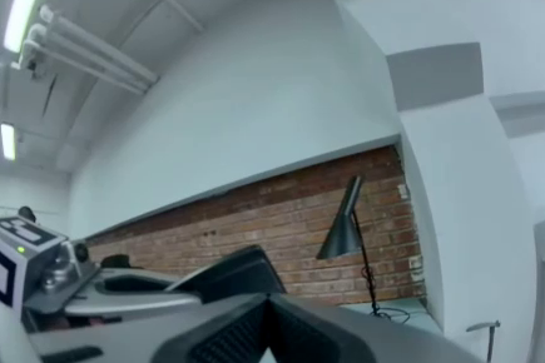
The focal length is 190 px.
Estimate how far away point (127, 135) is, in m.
1.511
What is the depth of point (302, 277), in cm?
83.8
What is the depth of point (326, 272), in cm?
79.6
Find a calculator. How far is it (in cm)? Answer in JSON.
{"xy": [231, 273], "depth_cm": 15.2}
